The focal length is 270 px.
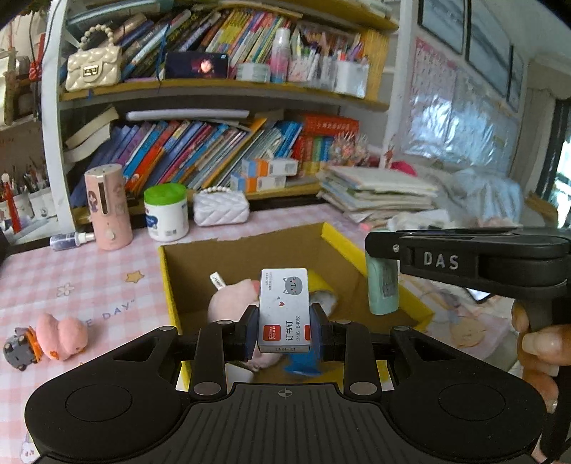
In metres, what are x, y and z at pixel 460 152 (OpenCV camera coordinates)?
(1.342, -0.727, 1.646)

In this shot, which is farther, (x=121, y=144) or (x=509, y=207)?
(x=509, y=207)

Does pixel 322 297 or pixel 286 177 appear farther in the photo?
pixel 286 177

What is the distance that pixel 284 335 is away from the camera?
5.32 inches

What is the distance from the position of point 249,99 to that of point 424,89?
1082 millimetres

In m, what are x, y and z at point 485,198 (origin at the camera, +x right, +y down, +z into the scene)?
(1.473, -0.352, 1.551)

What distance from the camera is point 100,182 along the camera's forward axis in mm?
400

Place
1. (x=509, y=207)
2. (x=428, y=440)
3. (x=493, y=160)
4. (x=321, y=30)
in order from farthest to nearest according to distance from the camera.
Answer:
(x=493, y=160)
(x=509, y=207)
(x=321, y=30)
(x=428, y=440)

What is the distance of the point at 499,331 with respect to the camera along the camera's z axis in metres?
0.38

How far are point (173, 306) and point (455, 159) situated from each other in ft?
6.91

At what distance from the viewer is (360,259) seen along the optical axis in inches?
13.48

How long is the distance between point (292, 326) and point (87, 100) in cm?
68.5

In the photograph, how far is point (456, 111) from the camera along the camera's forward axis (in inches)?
54.61

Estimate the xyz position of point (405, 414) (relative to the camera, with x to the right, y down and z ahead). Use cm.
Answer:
(2.7, 3.8, 4.8)

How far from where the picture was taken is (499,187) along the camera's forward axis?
1834 millimetres

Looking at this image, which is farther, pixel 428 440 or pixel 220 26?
pixel 220 26

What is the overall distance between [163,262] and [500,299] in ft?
2.11

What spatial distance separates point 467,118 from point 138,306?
86.88 inches

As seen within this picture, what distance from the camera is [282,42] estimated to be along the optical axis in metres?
0.55

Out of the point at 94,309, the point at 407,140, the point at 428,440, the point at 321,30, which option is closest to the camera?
the point at 428,440

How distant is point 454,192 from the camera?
127.4cm

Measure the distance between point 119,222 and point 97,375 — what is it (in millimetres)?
513

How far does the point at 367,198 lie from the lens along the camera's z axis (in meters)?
0.63
